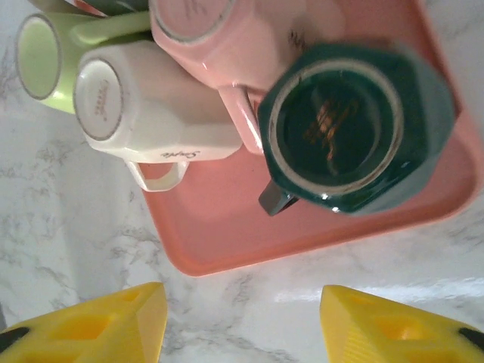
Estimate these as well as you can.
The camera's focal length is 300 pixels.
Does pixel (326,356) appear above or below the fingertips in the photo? below
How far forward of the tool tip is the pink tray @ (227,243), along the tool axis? approx. 157 millimeters
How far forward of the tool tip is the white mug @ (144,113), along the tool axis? approx. 92 millimeters
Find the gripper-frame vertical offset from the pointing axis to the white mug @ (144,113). up by 39 millimeters
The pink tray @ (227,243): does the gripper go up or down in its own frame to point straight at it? down
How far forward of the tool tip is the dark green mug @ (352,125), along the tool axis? approx. 32 millimeters
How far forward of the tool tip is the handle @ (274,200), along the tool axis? approx. 84 millimeters
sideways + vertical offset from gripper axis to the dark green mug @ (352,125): right by 37 millimeters, up by 47 millimeters
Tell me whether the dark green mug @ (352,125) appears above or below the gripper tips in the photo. above
